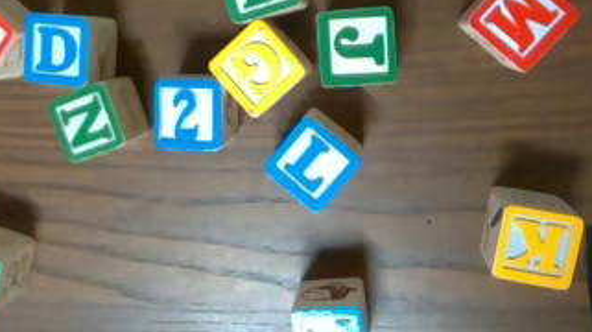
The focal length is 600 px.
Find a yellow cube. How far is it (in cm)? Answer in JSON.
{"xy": [260, 67], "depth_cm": 24.5}
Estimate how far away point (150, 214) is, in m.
0.294
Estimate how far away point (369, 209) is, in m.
0.274
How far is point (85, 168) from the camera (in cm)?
29.7
